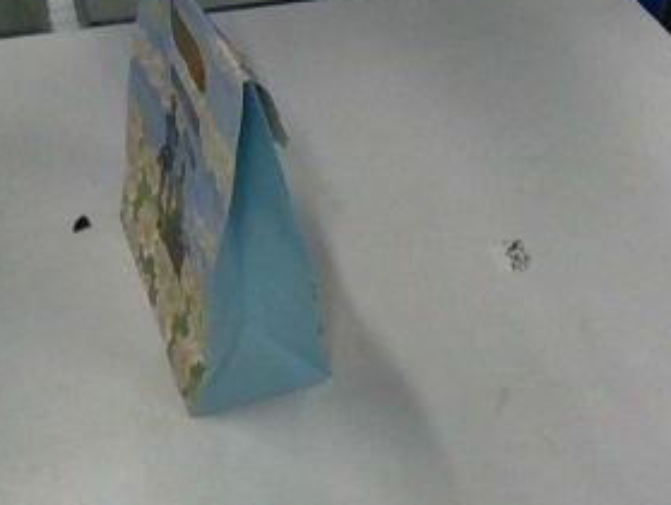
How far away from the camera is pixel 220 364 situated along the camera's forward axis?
1.150 feet

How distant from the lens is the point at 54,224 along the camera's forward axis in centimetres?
43.9

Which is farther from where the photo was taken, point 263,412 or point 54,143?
point 54,143

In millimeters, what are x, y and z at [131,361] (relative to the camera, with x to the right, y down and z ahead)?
(-82, 44, 384)

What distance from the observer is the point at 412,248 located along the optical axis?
44.1cm

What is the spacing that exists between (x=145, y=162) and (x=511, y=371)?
17.1 cm

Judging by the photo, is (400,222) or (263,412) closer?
(263,412)

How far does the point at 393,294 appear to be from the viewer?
42.0 centimetres

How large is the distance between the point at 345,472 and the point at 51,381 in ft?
0.395

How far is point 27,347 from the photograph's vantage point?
38.6 cm

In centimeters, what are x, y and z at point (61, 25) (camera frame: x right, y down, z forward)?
(-21.4, -17.8, 73.0)

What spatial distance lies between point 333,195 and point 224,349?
0.456ft

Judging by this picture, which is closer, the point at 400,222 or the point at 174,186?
the point at 174,186

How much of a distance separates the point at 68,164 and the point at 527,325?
233 millimetres

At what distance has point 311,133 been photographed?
50.0cm

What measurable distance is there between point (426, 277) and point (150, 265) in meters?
0.121

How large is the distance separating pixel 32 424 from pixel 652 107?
368 millimetres

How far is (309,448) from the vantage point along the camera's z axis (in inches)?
14.18

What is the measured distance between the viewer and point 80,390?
1.221 feet

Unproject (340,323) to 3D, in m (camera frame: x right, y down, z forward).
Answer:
(0.002, 0.029, 0.406)

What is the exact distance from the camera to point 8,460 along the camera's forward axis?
13.68 inches
